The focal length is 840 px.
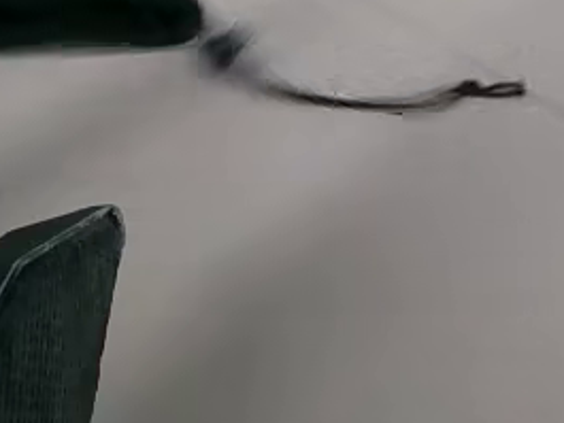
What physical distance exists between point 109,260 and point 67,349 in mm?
20

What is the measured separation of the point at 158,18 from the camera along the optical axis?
335mm

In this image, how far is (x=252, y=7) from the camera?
365mm

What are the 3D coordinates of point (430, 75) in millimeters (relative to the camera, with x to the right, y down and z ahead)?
(65, -59, 355)

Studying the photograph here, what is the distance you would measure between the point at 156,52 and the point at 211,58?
22 millimetres

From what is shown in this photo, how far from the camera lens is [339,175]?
0.302 metres

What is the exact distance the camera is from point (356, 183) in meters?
0.300

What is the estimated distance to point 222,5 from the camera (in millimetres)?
361

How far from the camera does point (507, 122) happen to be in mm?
343

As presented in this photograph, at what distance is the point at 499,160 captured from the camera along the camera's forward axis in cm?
32.5

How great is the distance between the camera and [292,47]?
349mm

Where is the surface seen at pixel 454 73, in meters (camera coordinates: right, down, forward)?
(0.076, -0.061, 0.360)

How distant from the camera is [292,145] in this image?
0.308m

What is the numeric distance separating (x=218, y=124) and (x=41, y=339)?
234 millimetres

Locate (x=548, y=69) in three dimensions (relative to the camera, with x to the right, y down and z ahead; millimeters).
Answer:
(124, -66, 377)
